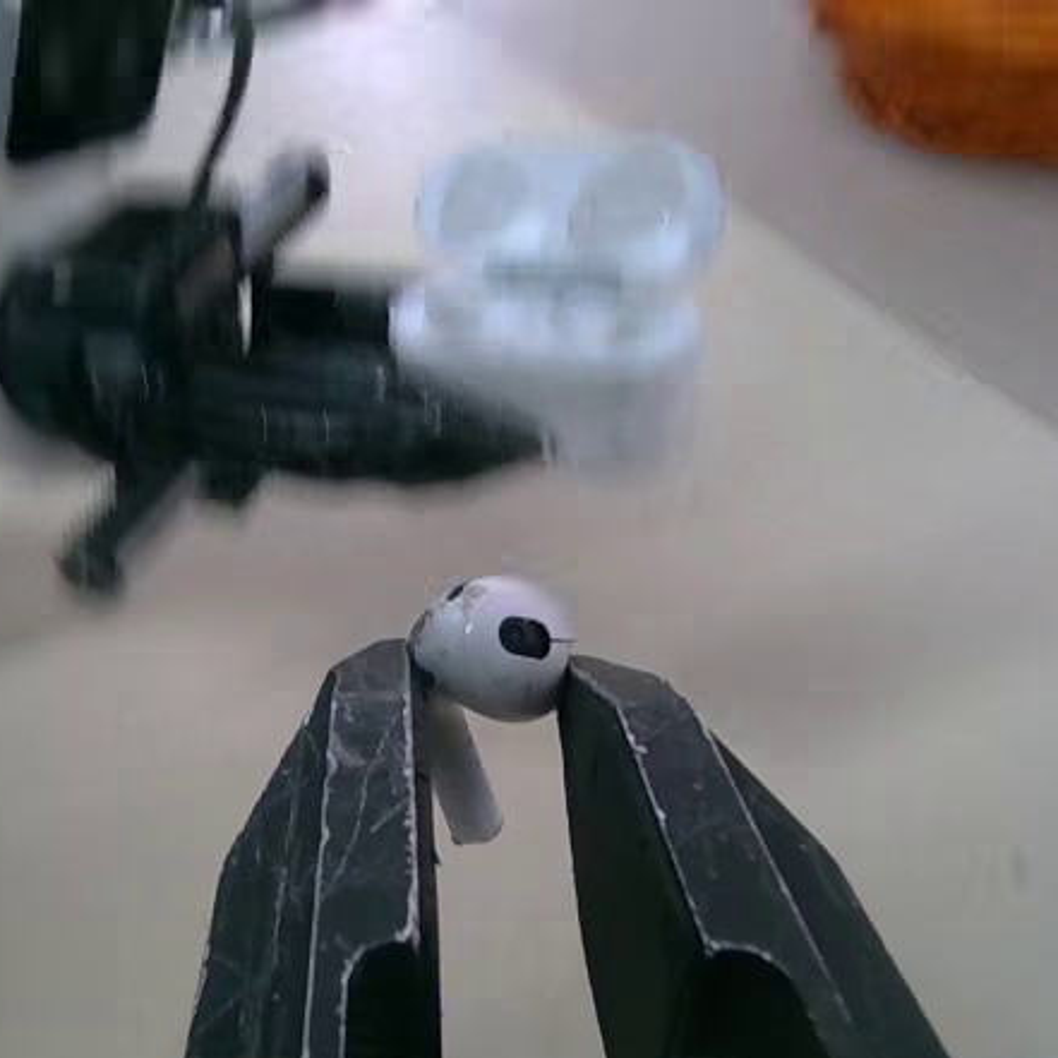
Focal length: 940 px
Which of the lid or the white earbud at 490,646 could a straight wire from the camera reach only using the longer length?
The lid
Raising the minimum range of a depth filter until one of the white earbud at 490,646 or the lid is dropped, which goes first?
The white earbud
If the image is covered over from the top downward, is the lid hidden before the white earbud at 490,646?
Yes
